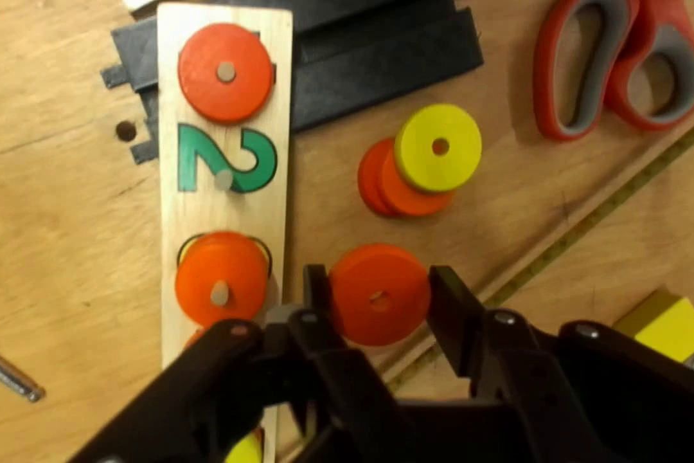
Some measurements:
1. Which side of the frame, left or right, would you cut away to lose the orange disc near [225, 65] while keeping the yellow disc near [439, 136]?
Left.
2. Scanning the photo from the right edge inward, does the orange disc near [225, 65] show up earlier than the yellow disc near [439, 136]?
No.
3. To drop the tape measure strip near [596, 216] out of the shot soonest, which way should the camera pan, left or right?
Left.
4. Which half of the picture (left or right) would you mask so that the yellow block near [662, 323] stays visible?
Left.
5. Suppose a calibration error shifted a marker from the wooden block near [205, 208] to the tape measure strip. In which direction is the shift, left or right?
Right.
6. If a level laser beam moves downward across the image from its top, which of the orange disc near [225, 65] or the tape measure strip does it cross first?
The orange disc.
